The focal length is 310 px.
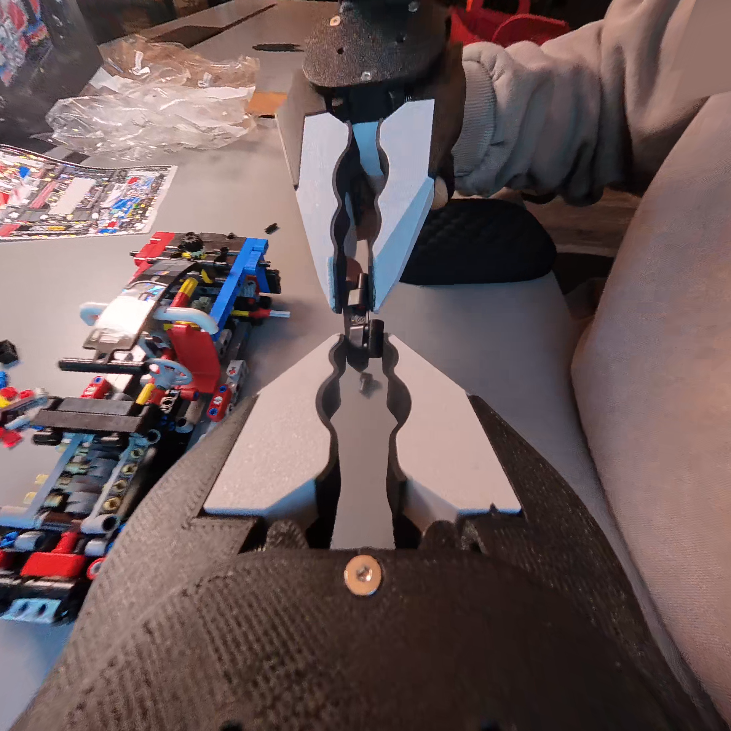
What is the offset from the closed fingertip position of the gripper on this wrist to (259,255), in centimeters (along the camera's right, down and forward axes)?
(-8.0, -6.9, 7.8)

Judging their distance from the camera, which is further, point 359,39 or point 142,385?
point 142,385

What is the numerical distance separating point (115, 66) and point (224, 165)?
0.824 ft

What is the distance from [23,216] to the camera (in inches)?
12.89

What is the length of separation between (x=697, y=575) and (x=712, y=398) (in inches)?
3.13

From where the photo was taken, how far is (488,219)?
1.044ft

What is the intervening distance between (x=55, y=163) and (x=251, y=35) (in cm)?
67.8

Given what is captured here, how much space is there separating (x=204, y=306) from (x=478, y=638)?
256 millimetres

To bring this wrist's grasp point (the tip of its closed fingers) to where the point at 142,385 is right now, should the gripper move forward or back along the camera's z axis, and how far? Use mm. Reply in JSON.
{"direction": "forward", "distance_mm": 55}

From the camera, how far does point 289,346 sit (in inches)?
9.49

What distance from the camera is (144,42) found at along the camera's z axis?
18.45 inches

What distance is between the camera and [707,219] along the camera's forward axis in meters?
0.163

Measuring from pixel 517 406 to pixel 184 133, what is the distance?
0.489 metres

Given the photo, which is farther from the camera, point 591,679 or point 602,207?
point 602,207

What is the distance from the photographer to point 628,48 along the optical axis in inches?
9.37

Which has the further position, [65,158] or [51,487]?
[65,158]

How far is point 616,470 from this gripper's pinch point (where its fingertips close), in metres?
0.164

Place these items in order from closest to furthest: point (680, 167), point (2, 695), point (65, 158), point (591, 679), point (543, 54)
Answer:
point (591, 679)
point (2, 695)
point (680, 167)
point (543, 54)
point (65, 158)

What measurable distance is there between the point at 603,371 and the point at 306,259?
0.859 feet

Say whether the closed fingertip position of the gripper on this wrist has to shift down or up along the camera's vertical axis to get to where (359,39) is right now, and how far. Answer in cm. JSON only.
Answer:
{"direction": "up", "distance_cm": 14.9}

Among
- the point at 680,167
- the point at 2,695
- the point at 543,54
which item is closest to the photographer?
the point at 2,695

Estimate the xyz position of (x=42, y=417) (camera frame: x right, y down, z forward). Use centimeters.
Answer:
(-15.3, 2.5, 14.6)

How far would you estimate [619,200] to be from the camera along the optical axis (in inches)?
66.87

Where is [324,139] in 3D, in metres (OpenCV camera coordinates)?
(-0.020, -0.113, 0.153)

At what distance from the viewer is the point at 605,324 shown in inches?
8.11

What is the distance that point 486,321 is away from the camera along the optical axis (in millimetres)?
262

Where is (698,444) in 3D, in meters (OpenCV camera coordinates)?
(0.158, 0.038, 0.146)
